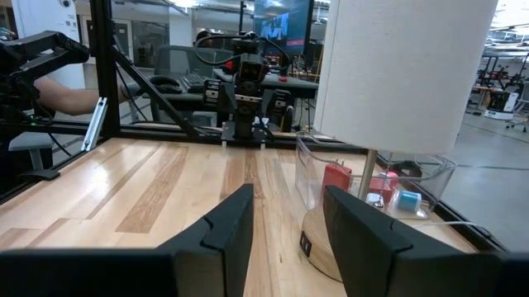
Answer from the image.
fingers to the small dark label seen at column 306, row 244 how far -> I'd put it at 27.2 centimetres.
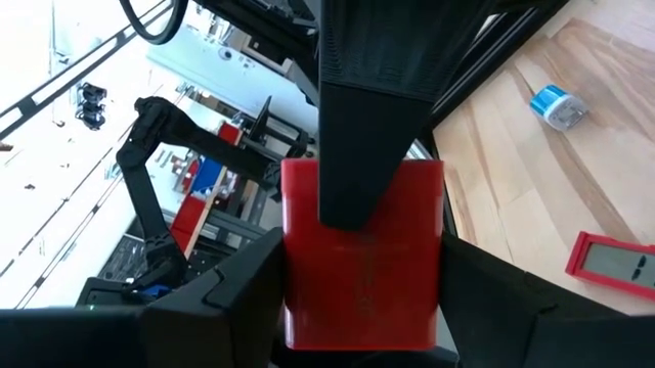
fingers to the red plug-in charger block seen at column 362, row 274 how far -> I'd put it at 1.8 centimetres.
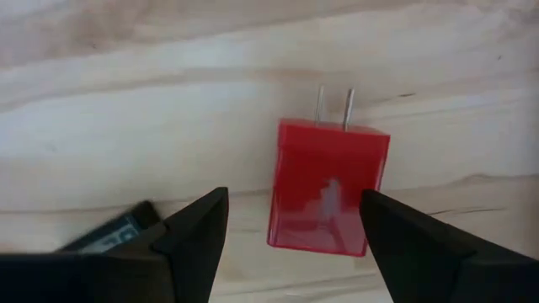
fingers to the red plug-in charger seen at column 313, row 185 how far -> I'd put it at 0.9 centimetres.
